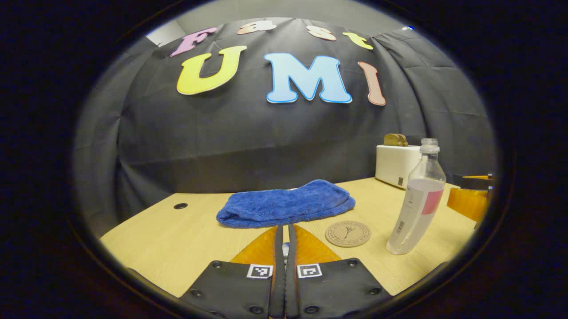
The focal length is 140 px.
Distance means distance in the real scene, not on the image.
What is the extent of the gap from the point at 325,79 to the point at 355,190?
0.544 metres

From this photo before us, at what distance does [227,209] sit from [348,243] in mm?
291

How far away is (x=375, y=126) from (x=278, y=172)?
50.6cm

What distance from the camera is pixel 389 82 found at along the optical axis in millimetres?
513

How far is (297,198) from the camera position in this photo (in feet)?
1.249

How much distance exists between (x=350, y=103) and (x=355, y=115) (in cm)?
6.8

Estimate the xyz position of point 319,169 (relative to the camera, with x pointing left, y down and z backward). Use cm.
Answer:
(-14.5, 2.9, -56.2)

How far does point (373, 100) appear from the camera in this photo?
0.528 meters

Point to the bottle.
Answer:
(417, 204)

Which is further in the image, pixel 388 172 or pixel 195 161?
pixel 195 161

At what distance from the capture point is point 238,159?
0.531 m

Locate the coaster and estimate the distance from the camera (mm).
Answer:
(348, 233), 221 mm

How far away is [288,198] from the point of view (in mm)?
389

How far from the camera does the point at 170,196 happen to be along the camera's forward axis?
19.54 inches

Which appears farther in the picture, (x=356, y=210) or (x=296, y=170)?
(x=296, y=170)

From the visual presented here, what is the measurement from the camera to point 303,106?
52.5 cm

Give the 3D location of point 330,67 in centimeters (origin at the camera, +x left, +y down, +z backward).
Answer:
(-22.5, -52.2, -50.8)

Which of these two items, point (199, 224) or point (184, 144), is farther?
point (184, 144)

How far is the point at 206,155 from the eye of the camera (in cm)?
51.6
